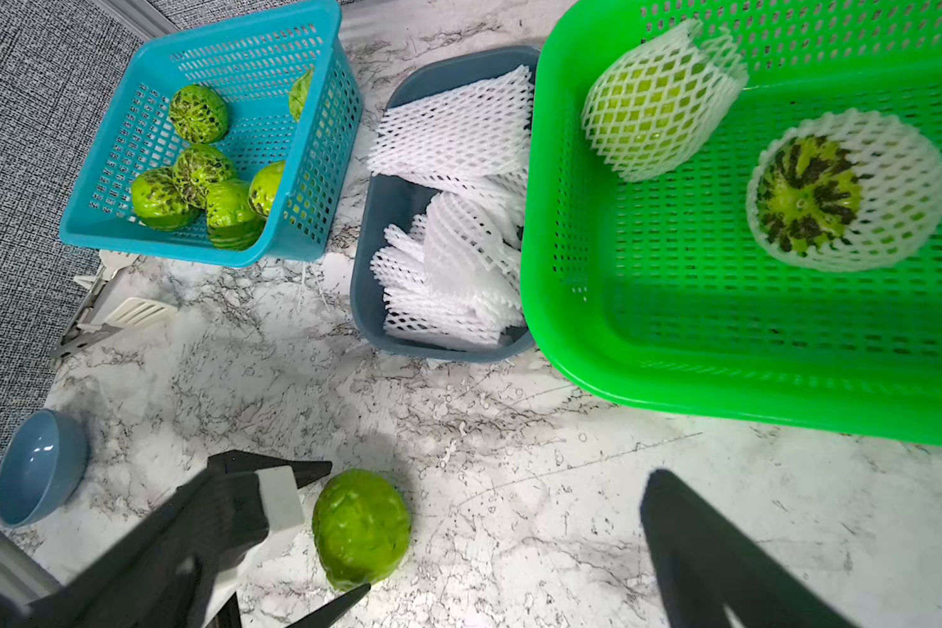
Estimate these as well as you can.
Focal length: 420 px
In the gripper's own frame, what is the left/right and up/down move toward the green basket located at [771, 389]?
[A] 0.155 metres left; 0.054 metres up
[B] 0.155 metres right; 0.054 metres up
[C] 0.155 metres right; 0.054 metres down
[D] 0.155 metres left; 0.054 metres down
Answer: [C]
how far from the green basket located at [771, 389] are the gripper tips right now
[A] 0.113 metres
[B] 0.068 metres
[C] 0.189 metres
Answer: [C]
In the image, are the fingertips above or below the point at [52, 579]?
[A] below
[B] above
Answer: [B]
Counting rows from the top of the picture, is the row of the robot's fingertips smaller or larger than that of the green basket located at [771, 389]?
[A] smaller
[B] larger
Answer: [B]
